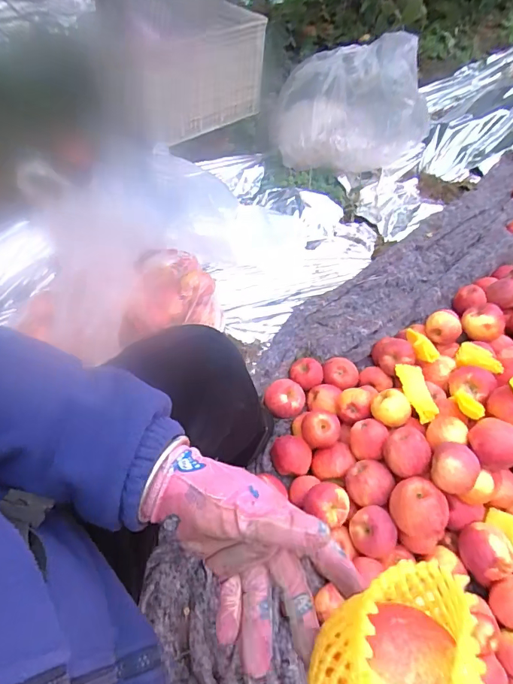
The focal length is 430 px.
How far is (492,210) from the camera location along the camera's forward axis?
4.767 feet

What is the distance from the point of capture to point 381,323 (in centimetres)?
109.9

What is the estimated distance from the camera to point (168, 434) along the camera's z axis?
31.3cm

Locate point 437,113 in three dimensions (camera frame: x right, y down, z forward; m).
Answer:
(0.866, -1.093, 2.075)

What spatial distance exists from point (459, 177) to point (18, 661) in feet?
5.856

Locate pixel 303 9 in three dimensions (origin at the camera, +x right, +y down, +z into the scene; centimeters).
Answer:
(23.3, -164.9, 214.7)

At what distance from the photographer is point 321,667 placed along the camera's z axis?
236 mm

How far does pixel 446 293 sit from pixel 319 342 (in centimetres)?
40.6

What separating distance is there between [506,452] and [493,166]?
1.333 meters

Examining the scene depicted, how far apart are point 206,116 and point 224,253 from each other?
0.610 m

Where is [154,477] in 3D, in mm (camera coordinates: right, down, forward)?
(-69, 92, 294)

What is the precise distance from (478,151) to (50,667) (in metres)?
1.930

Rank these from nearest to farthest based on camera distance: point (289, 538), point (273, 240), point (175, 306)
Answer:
1. point (289, 538)
2. point (175, 306)
3. point (273, 240)

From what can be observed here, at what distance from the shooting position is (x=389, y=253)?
1225 millimetres

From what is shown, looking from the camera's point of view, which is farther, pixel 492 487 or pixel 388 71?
pixel 388 71

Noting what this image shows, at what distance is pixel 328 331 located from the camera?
1087 mm

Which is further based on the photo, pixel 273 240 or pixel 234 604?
pixel 273 240

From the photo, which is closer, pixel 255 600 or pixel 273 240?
pixel 255 600

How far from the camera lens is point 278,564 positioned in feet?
0.991

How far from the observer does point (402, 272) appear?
1.197 m

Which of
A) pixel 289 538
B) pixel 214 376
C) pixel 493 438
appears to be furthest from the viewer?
pixel 493 438

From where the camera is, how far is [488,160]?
1622mm

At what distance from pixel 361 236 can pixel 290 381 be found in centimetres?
60.6
